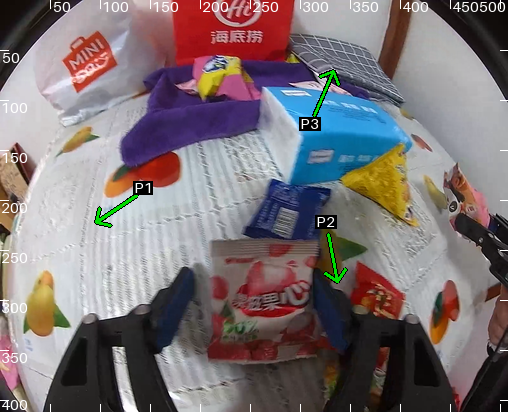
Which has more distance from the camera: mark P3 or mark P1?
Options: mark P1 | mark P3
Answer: mark P3
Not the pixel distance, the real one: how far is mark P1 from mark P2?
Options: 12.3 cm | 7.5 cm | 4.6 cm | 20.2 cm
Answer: 20.2 cm
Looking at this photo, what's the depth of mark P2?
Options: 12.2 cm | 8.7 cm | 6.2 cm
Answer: 12.2 cm
